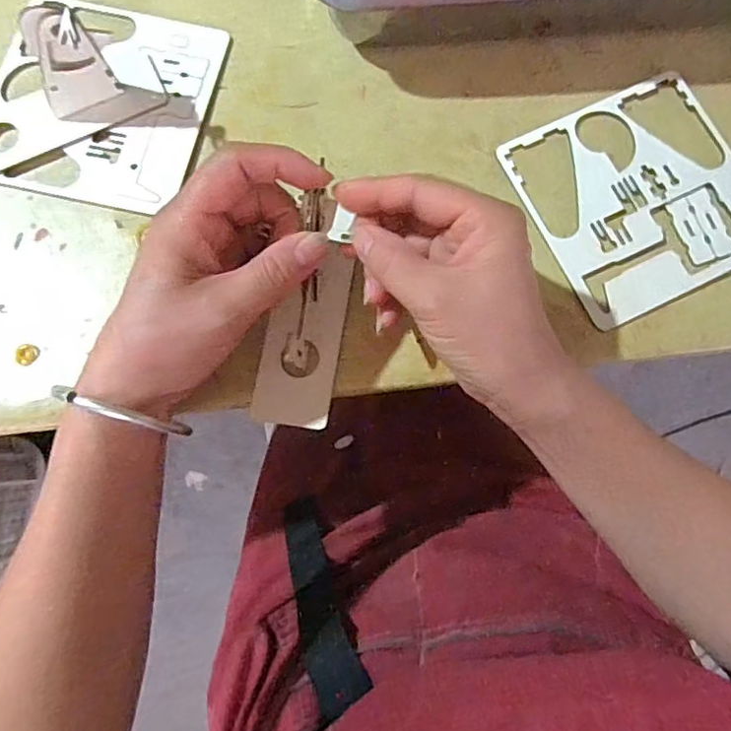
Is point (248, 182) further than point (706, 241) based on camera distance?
No

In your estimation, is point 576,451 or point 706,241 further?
point 706,241

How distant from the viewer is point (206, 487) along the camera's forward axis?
109.5cm

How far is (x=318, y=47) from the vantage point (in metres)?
0.387

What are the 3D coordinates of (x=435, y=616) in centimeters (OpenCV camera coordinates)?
(4.9, 16.9, 39.6)

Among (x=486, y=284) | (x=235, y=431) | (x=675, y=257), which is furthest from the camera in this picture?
(x=235, y=431)

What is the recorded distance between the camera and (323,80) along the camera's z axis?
384 mm

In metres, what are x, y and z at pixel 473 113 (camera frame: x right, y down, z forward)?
(0.075, -0.174, 0.378)

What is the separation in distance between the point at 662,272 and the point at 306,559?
0.358 metres

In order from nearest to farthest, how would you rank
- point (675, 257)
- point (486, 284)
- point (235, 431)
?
1. point (486, 284)
2. point (675, 257)
3. point (235, 431)

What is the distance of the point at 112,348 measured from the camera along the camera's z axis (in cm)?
27.6

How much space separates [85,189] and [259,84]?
0.135 m

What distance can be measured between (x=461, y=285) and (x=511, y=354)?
0.040m

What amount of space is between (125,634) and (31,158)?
0.299 m

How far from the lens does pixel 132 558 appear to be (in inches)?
12.08

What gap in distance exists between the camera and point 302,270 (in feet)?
0.957

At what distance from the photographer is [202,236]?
275 millimetres

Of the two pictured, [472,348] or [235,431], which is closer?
[472,348]

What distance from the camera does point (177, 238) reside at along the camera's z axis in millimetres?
268

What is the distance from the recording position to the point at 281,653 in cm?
46.8

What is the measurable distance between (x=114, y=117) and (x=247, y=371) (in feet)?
0.637

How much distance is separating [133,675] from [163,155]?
307 millimetres

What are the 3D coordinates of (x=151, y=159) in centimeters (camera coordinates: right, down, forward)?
(-14.0, -13.7, 37.4)
